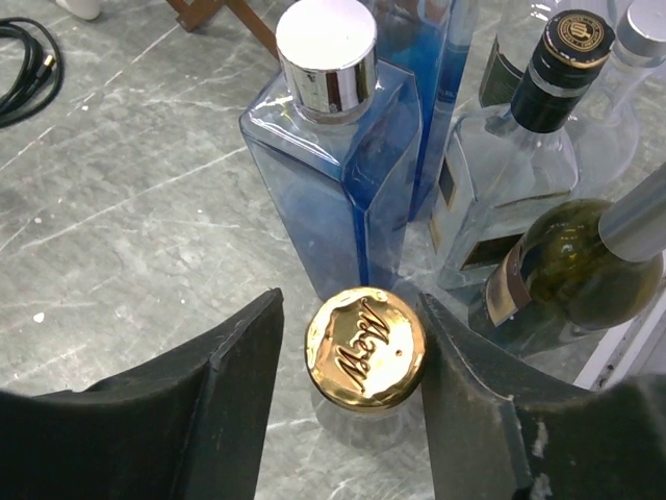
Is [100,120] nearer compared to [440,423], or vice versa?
[440,423]

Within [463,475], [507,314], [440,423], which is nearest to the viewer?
[463,475]

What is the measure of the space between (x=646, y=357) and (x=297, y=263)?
35.2 centimetres

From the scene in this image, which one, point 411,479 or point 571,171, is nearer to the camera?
point 571,171

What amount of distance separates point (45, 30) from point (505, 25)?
0.543 m

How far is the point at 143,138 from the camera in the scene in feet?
1.703

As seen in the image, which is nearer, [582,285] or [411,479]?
[582,285]

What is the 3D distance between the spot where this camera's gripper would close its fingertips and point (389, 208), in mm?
95

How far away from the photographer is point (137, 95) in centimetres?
54.0

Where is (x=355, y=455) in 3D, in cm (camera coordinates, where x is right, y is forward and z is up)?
(2.0, 38.7, -17.6)

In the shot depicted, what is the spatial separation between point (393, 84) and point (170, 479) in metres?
0.155

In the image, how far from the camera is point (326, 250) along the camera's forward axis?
0.855ft

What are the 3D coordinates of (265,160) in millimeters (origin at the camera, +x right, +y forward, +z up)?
(-28, 195, 38)

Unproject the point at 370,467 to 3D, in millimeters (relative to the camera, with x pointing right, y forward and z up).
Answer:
(33, 383, -185)

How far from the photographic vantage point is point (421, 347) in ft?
0.371

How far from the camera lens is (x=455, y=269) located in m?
0.372

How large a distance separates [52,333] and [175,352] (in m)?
0.425

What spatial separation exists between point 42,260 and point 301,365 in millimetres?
288

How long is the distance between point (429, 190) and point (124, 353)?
1.053 ft

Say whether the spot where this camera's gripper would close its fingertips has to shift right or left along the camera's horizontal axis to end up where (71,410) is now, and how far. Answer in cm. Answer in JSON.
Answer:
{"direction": "left", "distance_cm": 3.1}

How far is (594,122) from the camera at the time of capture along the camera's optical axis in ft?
0.970

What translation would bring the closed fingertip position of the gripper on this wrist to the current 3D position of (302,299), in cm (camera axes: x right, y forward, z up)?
(-3.4, 28.9, -2.9)

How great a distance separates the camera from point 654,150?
0.459 metres

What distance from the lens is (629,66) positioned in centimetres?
24.3

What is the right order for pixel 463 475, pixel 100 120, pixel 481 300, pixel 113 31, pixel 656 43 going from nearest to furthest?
pixel 463 475, pixel 656 43, pixel 481 300, pixel 100 120, pixel 113 31

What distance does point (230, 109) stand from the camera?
52.2 centimetres

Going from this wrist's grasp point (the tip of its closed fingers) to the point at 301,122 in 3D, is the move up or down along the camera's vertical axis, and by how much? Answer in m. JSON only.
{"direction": "up", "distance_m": 0.066}
